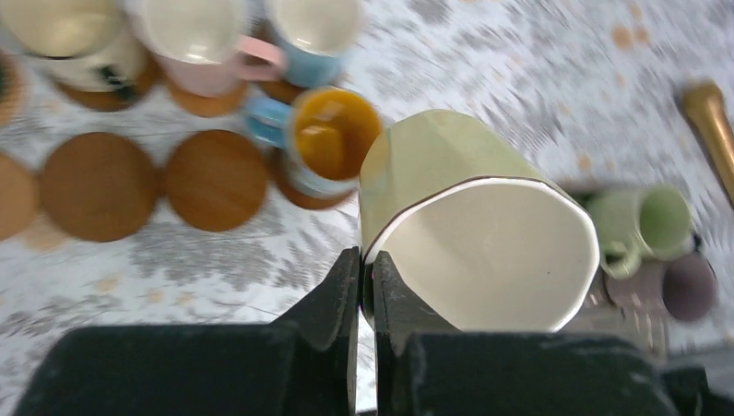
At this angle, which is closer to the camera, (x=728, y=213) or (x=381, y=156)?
(x=381, y=156)

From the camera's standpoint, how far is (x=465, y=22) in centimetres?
52.2

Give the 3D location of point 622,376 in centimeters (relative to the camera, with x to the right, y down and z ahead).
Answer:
(2.1, 1.4, 3.1)

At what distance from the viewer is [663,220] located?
1.644 feet

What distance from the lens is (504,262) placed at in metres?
0.173

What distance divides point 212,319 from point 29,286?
6.70 inches

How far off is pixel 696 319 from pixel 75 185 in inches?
27.71

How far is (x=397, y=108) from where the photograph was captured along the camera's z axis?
489 millimetres

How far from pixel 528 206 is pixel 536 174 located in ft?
0.110

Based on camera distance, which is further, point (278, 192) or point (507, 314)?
point (278, 192)

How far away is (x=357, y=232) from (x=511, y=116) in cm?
26.3

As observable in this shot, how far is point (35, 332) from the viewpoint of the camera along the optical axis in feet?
1.242

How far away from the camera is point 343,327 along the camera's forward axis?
7.7 centimetres

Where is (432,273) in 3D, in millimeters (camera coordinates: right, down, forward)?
(30, 30, 181)

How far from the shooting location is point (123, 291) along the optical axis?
1.310ft

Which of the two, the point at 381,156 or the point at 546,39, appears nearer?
the point at 381,156

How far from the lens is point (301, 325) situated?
7.9cm

